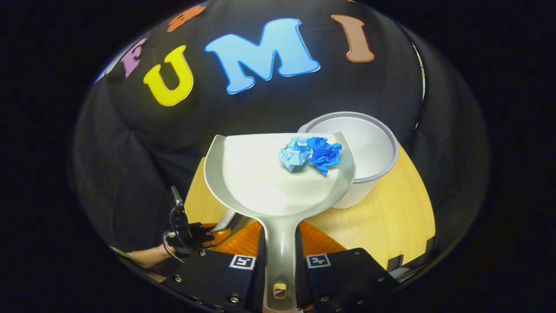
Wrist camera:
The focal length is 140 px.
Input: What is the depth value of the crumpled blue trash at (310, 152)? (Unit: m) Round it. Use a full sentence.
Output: From the lens, the crumpled blue trash at (310, 152) is about 0.17 m away.
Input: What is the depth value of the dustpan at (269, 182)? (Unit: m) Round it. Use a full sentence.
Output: From the lens, the dustpan at (269, 182) is about 0.17 m away.
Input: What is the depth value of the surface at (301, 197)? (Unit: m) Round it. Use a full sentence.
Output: From the lens, the surface at (301, 197) is about 0.16 m away.
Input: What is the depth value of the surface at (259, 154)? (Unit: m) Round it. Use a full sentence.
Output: From the lens, the surface at (259, 154) is about 0.19 m away.
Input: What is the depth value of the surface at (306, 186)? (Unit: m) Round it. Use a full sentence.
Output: From the lens, the surface at (306, 186) is about 0.17 m away.
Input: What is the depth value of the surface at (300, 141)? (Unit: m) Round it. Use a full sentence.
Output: From the lens, the surface at (300, 141) is about 0.18 m away.
